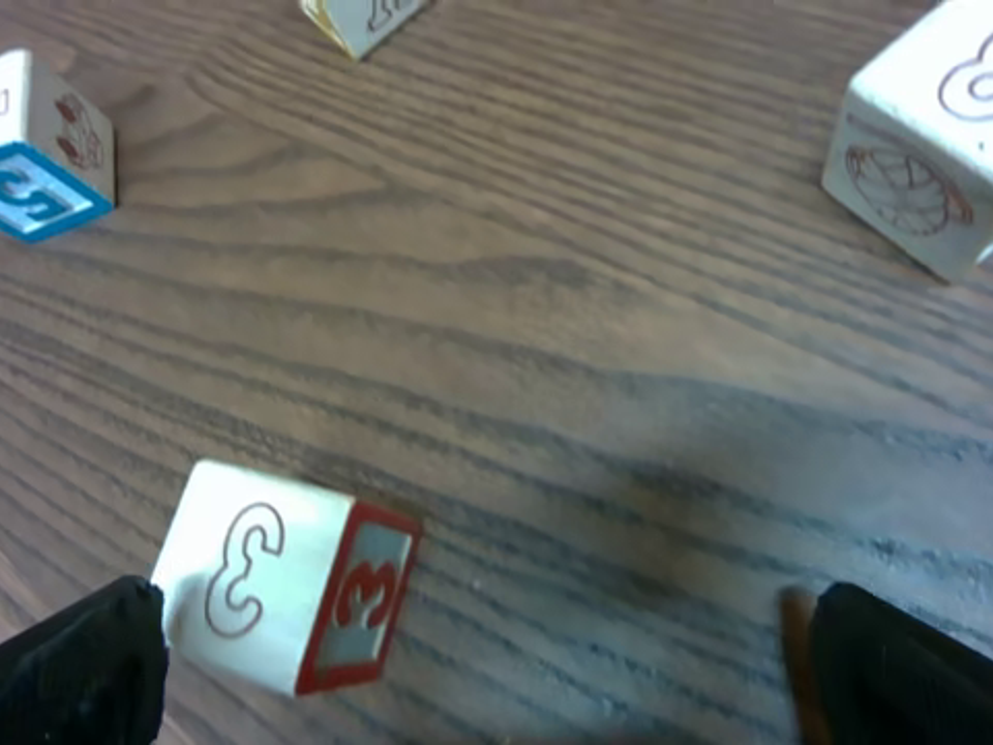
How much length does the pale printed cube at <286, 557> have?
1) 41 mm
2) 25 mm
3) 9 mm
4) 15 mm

1

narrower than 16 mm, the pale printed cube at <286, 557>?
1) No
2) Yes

1

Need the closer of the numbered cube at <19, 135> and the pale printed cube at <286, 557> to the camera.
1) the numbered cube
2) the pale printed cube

2

